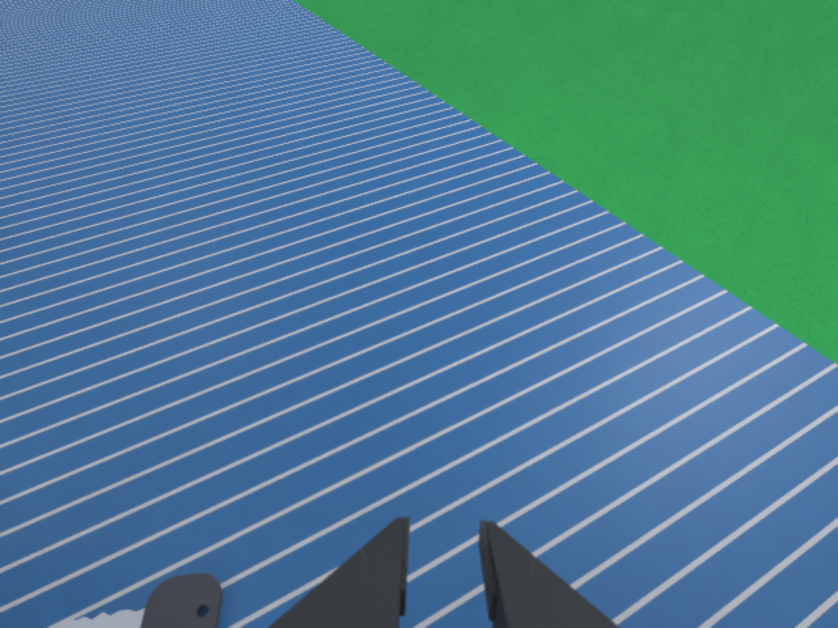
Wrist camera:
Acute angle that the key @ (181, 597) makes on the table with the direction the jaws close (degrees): 8
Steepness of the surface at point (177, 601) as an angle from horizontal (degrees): 0
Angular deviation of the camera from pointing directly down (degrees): 45
